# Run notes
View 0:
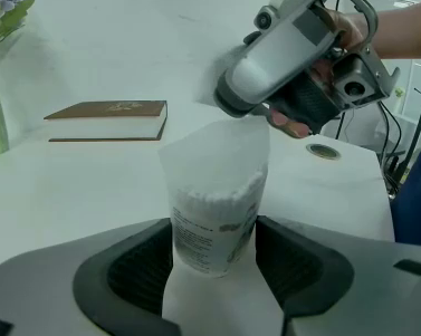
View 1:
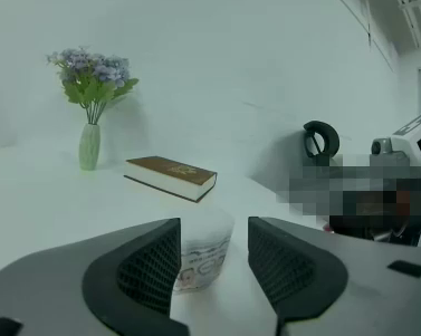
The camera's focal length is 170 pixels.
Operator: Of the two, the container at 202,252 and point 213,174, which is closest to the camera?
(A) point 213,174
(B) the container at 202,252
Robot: (B)
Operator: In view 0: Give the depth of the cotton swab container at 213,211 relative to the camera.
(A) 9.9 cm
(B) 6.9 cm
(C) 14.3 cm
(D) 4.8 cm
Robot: (B)
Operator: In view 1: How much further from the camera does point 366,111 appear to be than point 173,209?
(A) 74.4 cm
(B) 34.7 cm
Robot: (A)
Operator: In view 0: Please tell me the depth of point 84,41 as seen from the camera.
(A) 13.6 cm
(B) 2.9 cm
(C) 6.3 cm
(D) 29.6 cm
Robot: (D)
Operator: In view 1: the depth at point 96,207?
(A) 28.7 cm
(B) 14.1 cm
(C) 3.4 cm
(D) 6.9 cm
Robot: (A)
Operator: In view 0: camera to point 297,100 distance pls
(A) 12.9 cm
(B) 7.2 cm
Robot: (A)
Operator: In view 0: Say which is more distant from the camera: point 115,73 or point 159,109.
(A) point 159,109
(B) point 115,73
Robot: (B)
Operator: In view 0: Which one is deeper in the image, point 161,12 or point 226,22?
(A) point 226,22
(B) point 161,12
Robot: (A)
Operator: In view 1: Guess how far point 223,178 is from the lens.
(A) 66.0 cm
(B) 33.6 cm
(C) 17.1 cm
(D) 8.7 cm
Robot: (A)
